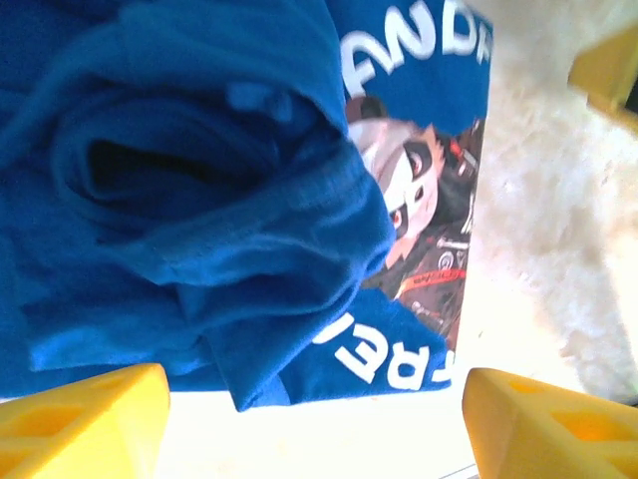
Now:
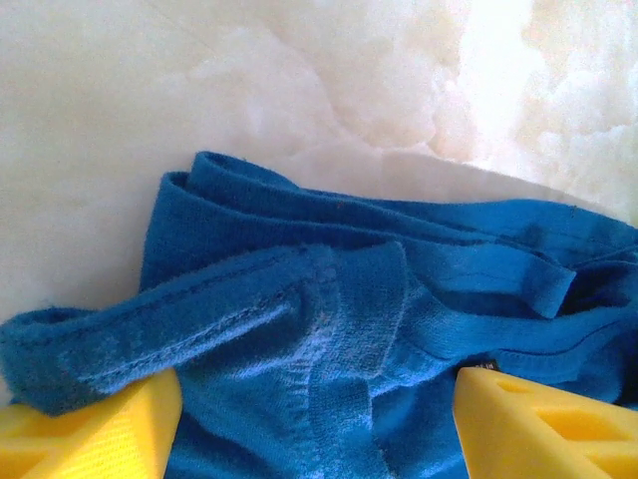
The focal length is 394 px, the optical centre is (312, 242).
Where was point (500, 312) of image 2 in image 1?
out of view
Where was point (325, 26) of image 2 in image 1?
out of view
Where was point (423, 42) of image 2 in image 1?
out of view
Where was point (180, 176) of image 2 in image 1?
out of view
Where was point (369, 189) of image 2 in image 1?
out of view
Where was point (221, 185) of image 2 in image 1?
out of view
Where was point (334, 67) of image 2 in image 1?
out of view
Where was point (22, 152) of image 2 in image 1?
out of view
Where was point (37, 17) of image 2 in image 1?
out of view
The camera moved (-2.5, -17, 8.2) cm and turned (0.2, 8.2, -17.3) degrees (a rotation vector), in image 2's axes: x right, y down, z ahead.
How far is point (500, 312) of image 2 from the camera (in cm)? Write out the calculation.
Match in image 1: out of view, so can't triangulate
Depth by eye ~ 12.8 cm
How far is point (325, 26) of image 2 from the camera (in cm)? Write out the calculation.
Match in image 1: out of view, so can't triangulate
Depth by eye ~ 9.3 cm
